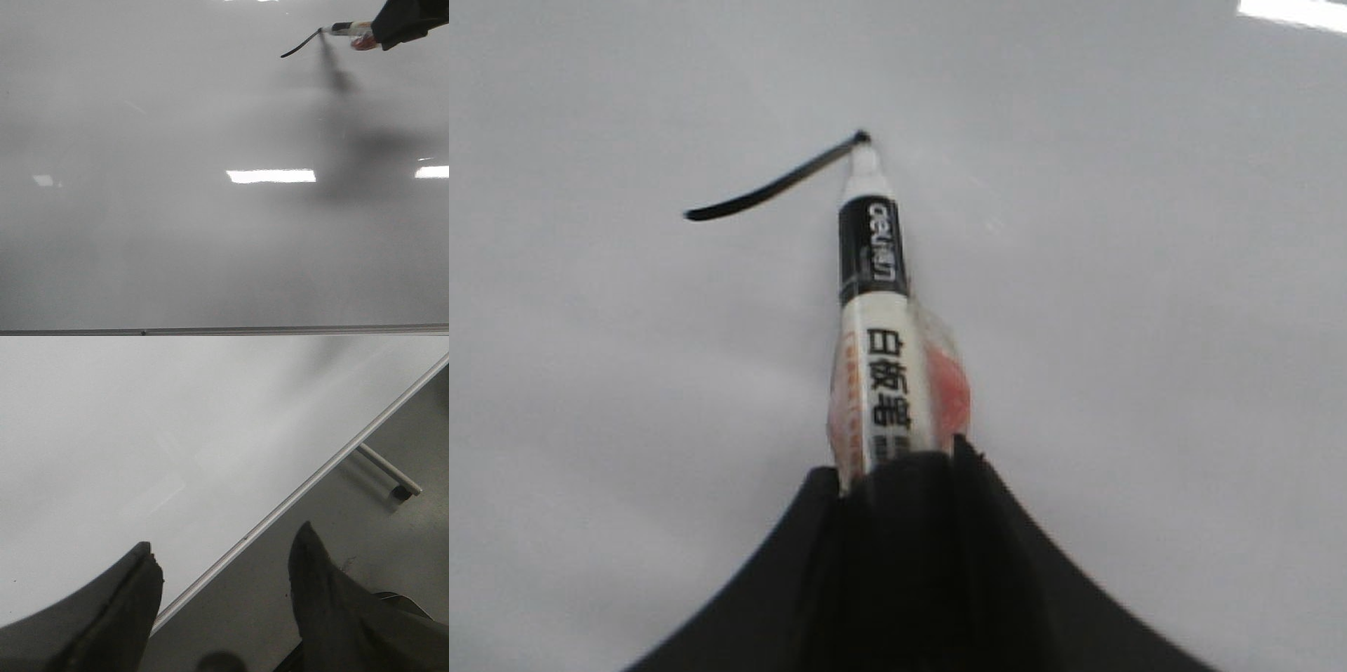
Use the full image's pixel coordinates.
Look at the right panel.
- Is the gap between the camera and the marker near (868, 327) smaller than 36 cm?
- Yes.
- how far away is point (583, 534) from the camera in this shot
[cm] A rough figure will do. Reply in plain English.
- Approximately 27 cm.
- Which is nearer in depth, point (1326, 136) or point (530, 290)? Reply in plain English.
- Looks like point (1326, 136).
- which of point (844, 508) and point (952, 126) does the camera see from farther away
Reply in plain English.
- Probably point (952, 126).
- Checking: how far is point (975, 68) from my camera right now, in cm? A rough figure will do. Reply in plain English.
- Approximately 21 cm.
